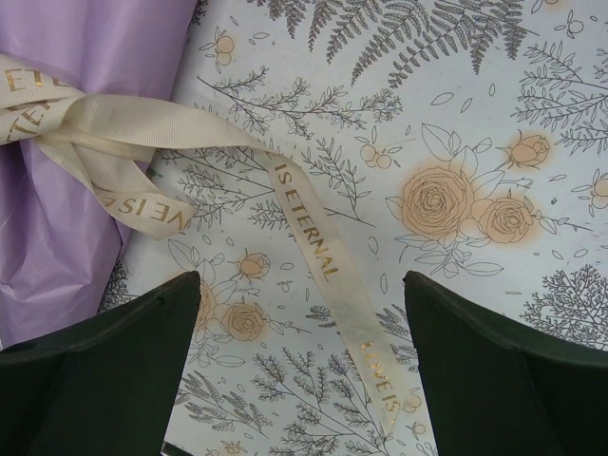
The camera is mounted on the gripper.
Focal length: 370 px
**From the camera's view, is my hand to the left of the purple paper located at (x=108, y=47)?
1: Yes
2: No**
2: No

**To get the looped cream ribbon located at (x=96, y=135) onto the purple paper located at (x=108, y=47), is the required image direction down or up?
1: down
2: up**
2: up

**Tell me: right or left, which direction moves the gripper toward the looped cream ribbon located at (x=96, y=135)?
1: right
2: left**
2: left

